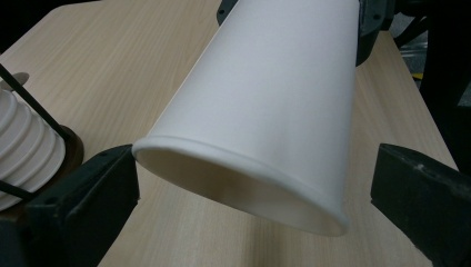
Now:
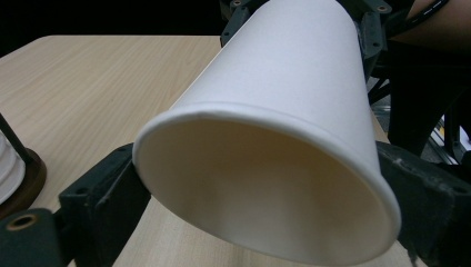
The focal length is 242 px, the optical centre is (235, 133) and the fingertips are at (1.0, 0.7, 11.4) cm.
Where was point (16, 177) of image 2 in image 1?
[59, 153]
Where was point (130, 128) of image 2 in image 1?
[150, 98]
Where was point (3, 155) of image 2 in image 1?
[44, 135]
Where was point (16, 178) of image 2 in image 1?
[59, 154]
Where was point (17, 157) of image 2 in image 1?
[56, 135]
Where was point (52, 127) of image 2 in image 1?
[81, 103]
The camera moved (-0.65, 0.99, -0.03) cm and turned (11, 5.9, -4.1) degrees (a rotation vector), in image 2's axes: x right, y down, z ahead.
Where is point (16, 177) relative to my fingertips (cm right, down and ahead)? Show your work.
In image 1: (59, 153)
Lens distortion: small
Without the rotation = (59, 153) rotated by (-11, -5.9, 4.1) degrees = (8, 190)
Shift in y = 190 − 177 = 13 px
Pixels from centre = 190 − 133 = 57 px
Depth = (focal length × move down − pixels from centre × move ahead) ÷ shift = (242 × 0.99 − 57 × (-0.03)) ÷ 13 = (239.58 − (-1.71)) ÷ 13 = 241.29 ÷ 13 = 18.6 cm
Right of the camera ≈ -17.1 cm
Down from the camera ≈ 3.4 cm
From the fingertips = (right, down, depth) − fingertips = (-17.1, 3.4, 18.6) − (1.0, 0.7, 11.4) = (-18.1, 2.7, 7.2) cm
Is that point where the fingertips would close? no
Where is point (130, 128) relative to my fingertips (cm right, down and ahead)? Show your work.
In image 1: (150, 98)
Lens distortion: small
Without the rotation = (150, 98) rotated by (-11, -5.9, 4.1) degrees = (123, 137)
Shift in y = 137 − 128 = 9 px, too small to triangulate
Depth ≈ 26.7 cm
Right of the camera = (x − centre x) × depth ÷ focal length = (130 − 235) × 26.7 ÷ 242 = -11.6 cm
Down from the camera = (y − centre y) × depth ÷ focal length = (128 − 133) × 26.7 ÷ 242 = -0.6 cm
From the fingertips = (right, down, depth) − fingertips = (-11.6, -0.6, 26.7) − (1.0, 0.7, 11.4) = (-12.6, -1.3, 15.3) cm
Is that point where the fingertips would close? no
